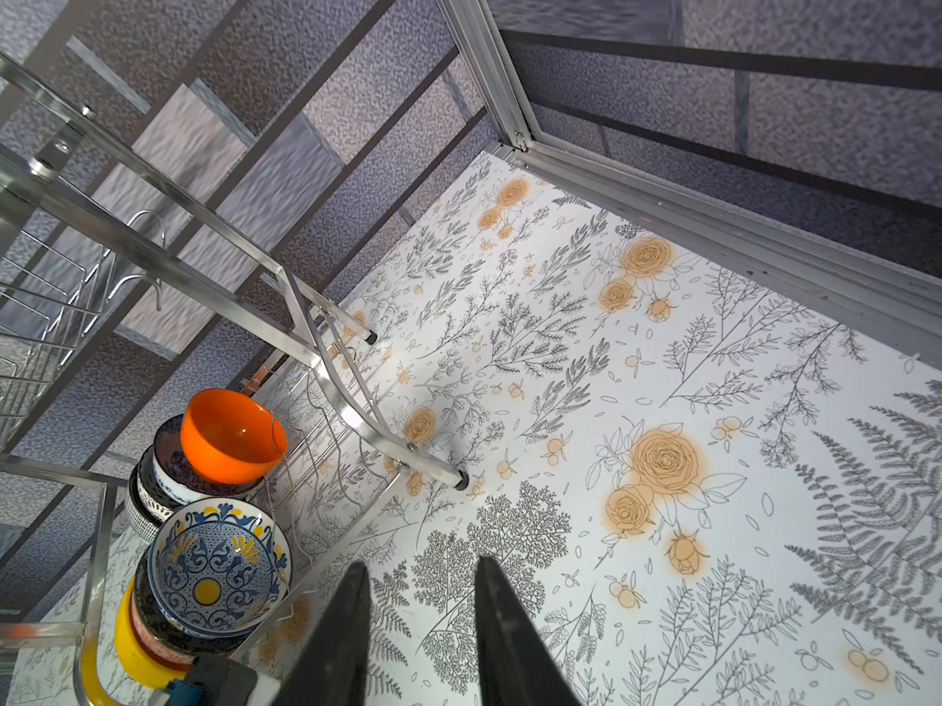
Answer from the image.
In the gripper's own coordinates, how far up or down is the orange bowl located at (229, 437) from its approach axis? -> Down: 19.0 centimeters.
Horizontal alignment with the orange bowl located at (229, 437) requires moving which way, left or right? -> Left.
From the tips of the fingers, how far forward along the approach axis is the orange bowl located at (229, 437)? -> 30.0 centimeters.
